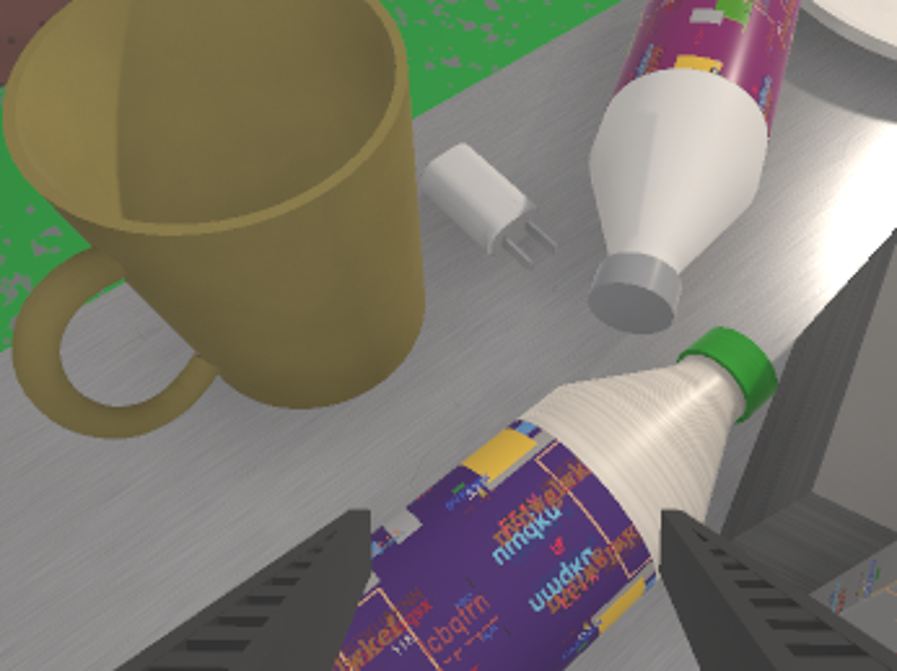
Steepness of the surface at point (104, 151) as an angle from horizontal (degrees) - 88°
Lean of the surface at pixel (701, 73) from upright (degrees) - 87°
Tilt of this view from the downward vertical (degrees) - 29°
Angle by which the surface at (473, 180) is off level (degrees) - 0°
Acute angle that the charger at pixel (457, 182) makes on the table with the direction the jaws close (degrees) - 48°
